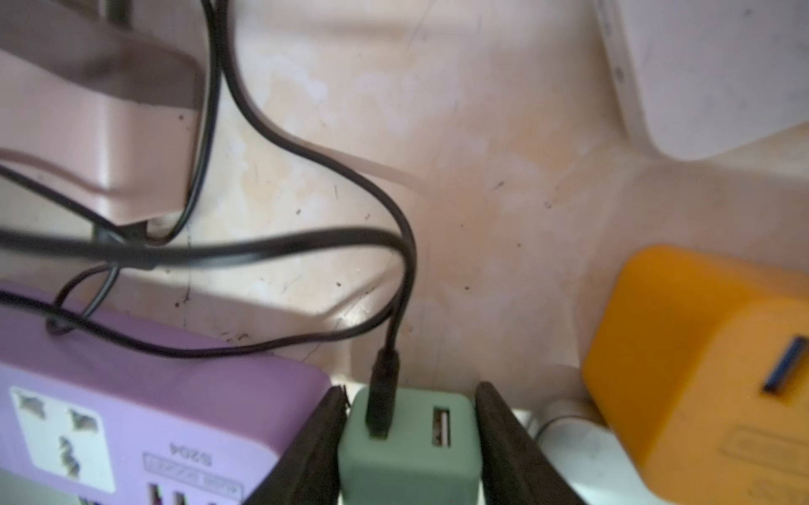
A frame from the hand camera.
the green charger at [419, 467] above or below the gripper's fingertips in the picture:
below
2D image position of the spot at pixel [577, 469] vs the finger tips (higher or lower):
lower
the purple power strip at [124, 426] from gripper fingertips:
0.09 metres
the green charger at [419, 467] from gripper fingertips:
0.02 metres
